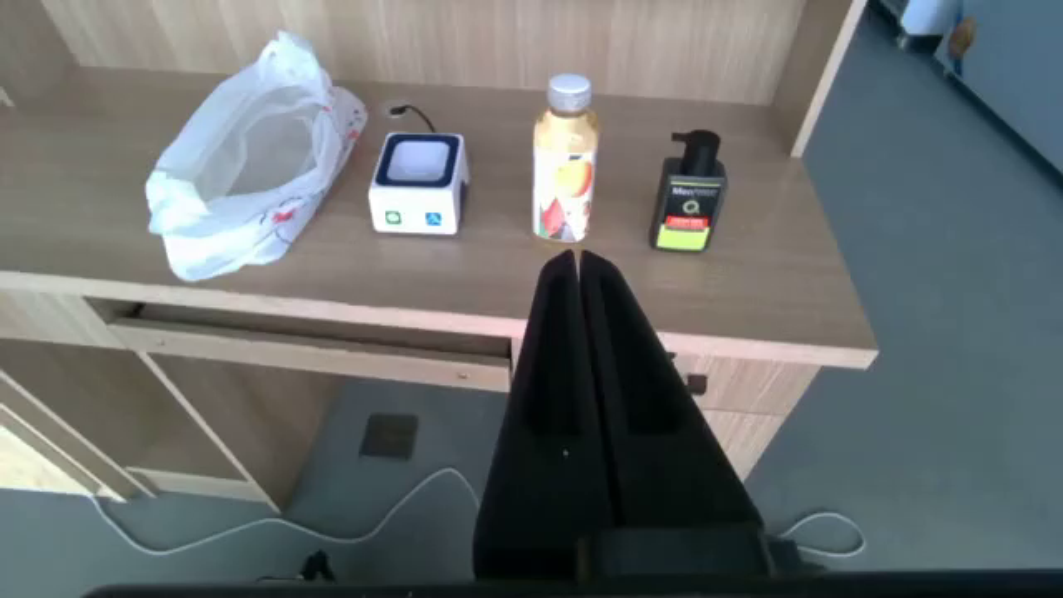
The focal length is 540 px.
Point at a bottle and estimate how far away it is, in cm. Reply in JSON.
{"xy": [567, 125], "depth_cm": 50.4}
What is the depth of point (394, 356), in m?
0.620
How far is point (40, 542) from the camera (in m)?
1.033
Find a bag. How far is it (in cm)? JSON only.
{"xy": [253, 160], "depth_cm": 65.1}
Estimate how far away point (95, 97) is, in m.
0.796
